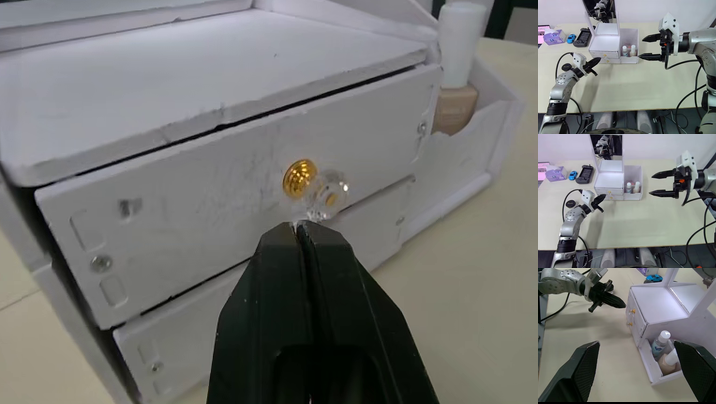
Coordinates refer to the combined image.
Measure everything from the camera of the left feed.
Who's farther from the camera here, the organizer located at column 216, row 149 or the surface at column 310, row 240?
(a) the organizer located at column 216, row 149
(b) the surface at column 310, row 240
a
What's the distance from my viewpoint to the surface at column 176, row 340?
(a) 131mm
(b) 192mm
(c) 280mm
a
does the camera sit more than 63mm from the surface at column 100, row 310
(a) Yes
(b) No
a
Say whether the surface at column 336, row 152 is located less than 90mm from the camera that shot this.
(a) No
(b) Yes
a
